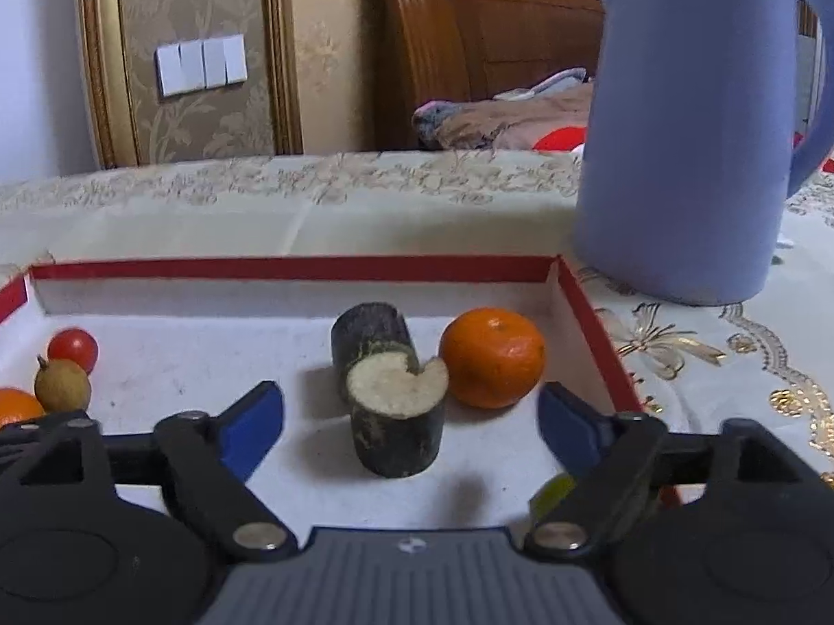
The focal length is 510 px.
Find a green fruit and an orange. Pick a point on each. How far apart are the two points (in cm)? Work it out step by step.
Green fruit: at (60, 386), depth ≈ 18.6 cm
Orange: at (491, 349), depth ≈ 19.3 cm
Difference across the image ≈ 18.9 cm
Depth difference = 19.3 − 18.6 = 0.7 cm
Straight-line distance = √(difference across the image² + depth difference²) = √(18.9² + 0.7²) = 18.9 cm
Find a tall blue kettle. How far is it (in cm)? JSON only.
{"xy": [693, 163], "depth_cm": 25.4}
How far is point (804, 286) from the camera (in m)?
0.283
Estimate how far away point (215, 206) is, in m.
0.428
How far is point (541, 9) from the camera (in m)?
1.382
